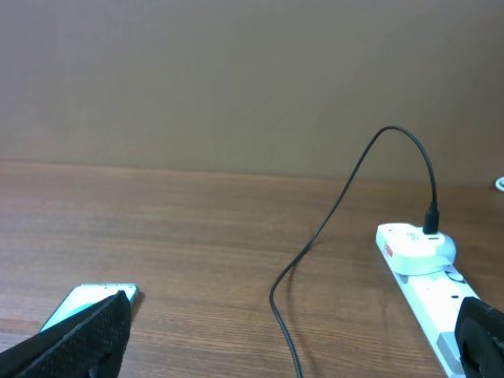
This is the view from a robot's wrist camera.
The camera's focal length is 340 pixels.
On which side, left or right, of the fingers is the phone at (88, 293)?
left
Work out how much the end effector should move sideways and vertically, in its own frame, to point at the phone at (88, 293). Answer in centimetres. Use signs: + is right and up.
-21.0, -16.9
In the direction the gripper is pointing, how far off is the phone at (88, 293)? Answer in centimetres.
19.5
